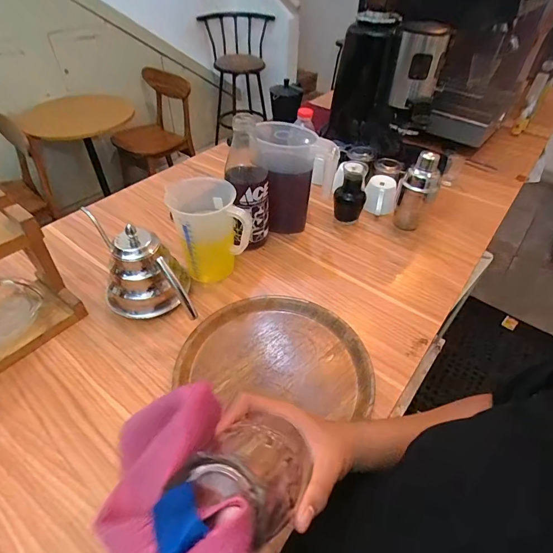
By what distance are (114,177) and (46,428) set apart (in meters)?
2.109

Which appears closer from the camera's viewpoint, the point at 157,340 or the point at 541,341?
the point at 157,340

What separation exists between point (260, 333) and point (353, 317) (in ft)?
0.553

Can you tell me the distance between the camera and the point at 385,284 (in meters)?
0.701

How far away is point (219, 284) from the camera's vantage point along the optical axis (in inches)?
26.92

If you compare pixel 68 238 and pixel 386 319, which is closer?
pixel 386 319

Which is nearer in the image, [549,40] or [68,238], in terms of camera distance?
[68,238]

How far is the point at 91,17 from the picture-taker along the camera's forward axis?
2.074 meters

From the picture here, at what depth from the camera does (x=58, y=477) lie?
0.446m

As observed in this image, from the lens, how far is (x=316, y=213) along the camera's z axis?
862 mm

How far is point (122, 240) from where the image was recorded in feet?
1.845

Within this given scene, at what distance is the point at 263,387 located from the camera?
0.526 m

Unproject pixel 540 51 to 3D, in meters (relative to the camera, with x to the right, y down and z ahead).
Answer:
(0.882, -0.751, 1.187)

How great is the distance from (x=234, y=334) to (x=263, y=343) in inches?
2.04

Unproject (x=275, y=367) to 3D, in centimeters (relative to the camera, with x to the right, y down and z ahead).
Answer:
(-0.2, 14.3, 55.6)

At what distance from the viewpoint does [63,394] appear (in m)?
0.523

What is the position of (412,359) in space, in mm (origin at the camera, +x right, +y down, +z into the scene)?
(220, 134, 574)

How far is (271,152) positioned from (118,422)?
0.544 m

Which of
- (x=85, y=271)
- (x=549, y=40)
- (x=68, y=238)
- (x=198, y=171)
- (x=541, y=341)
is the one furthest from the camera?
(x=541, y=341)

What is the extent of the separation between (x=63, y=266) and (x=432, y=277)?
2.413 ft

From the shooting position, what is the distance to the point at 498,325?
1.782 meters

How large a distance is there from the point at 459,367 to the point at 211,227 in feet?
4.762

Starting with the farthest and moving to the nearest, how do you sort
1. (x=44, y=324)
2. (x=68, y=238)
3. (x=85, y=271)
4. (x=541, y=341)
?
(x=541, y=341)
(x=68, y=238)
(x=85, y=271)
(x=44, y=324)
